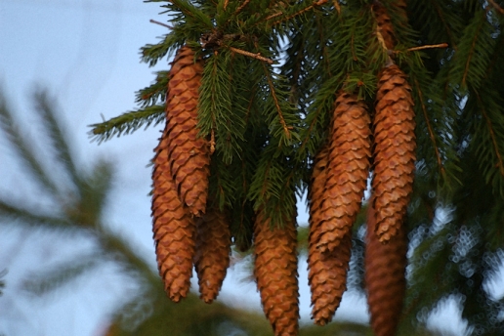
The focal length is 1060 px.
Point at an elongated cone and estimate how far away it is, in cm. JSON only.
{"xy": [327, 261], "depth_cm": 78.0}
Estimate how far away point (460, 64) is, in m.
0.831
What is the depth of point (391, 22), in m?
0.840
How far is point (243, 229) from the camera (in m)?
0.848
